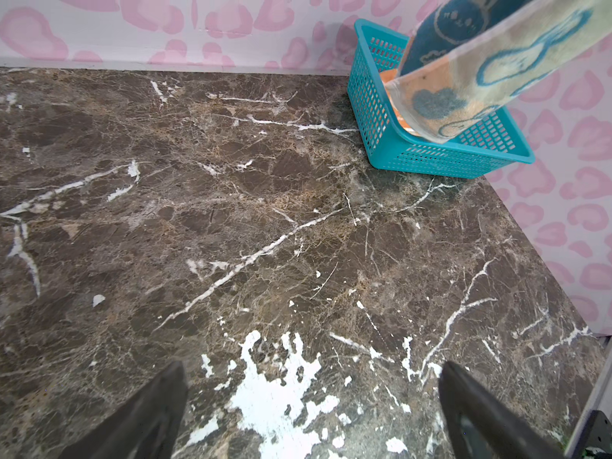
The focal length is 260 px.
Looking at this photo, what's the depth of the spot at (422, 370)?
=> 33.4 centimetres
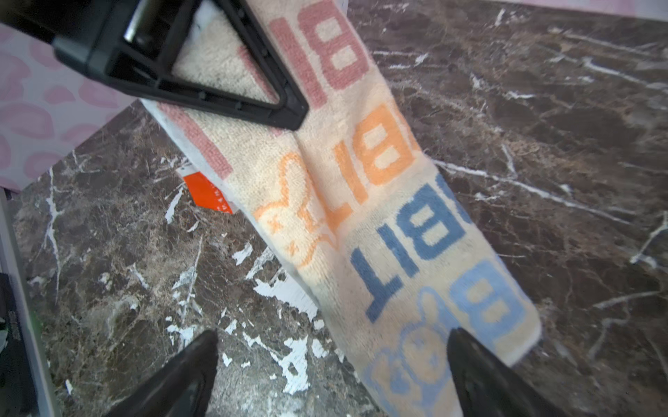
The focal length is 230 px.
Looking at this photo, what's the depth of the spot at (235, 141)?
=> 11.4 centimetres
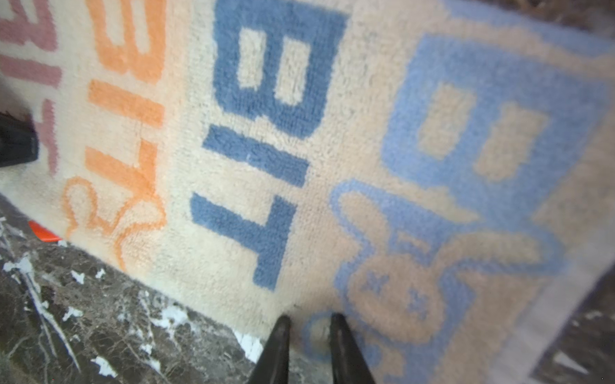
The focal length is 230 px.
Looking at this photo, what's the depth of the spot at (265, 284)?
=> 9.5 centimetres
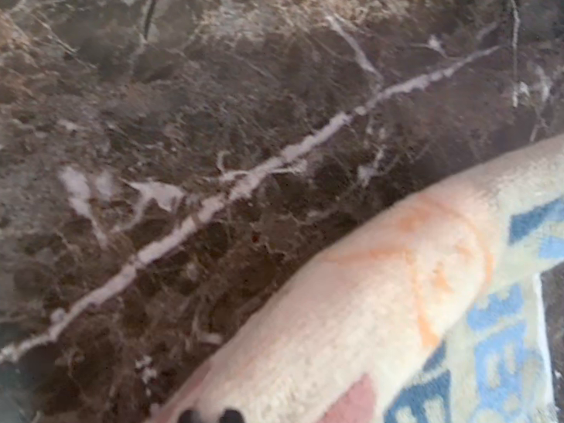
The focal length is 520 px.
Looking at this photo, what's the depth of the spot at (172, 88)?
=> 17.9 centimetres
